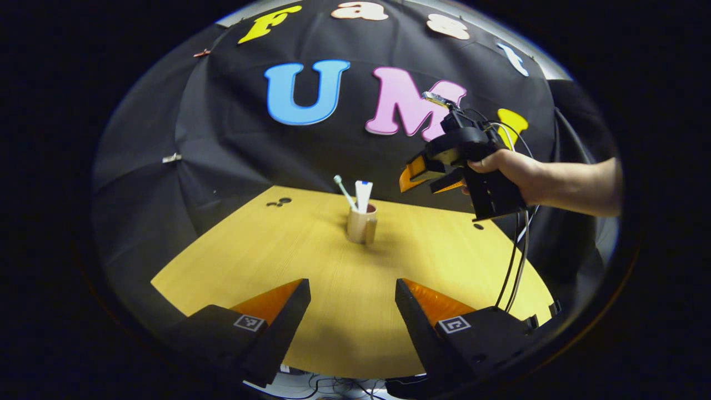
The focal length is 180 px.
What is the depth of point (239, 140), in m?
0.591
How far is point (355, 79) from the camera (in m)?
0.490
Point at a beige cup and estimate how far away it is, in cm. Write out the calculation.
Pixel: (361, 223)
Edges: (346, 221), (376, 224)
Size in the image = sqrt((376 - 346)^2 + (224 - 221)^2) = 30 px
Physical size ≈ 8.2 cm
Distance = focal length * physical size / size in the image = 180 * 8.2 / 30 = 49.2 cm
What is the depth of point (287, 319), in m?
0.086
